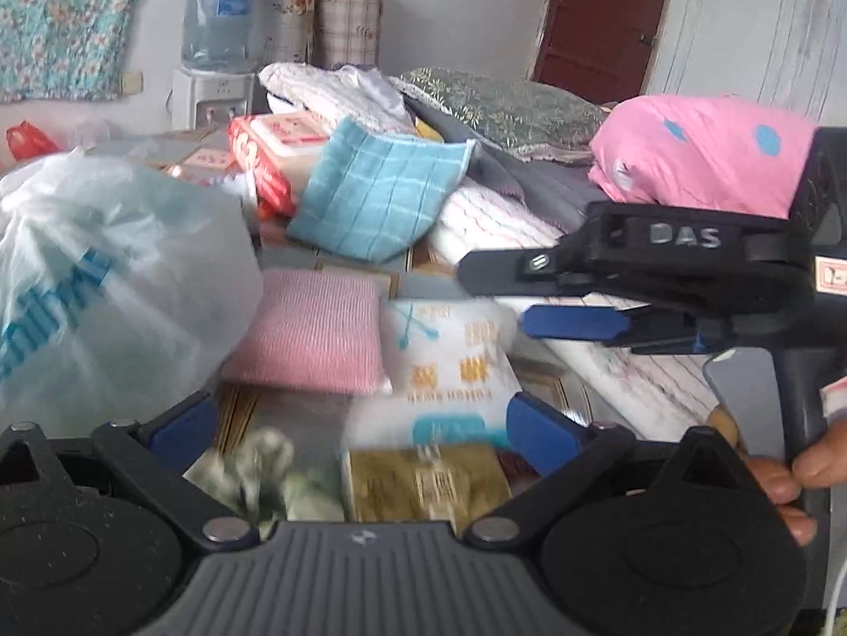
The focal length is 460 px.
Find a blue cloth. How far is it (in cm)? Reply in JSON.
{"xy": [373, 196], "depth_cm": 39.4}
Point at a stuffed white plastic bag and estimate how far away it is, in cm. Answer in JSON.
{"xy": [87, 292], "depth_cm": 16.3}
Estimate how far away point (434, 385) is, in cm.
23.9
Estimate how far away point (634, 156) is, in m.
0.50
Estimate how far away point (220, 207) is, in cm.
24.4
